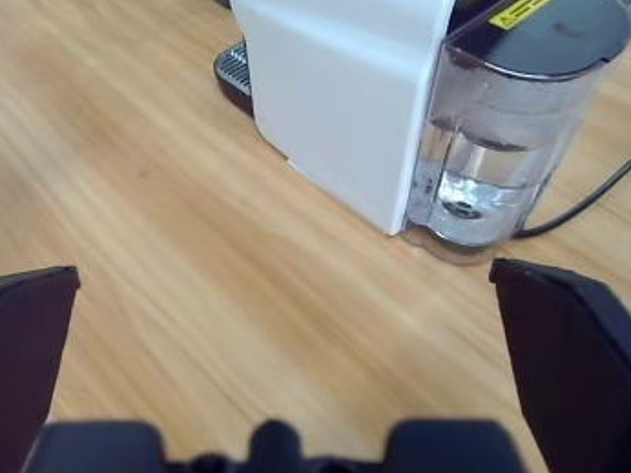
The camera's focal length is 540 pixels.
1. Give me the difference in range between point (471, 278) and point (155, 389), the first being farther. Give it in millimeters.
~57 millimeters.
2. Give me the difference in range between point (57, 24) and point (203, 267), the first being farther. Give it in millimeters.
~217 millimeters.
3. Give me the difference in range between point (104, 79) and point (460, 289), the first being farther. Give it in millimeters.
~165 millimeters.
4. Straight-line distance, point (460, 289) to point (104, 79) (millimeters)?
~418 millimeters.
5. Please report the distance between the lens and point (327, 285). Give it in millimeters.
~409 millimeters.
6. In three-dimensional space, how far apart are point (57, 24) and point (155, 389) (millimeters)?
~486 millimeters.
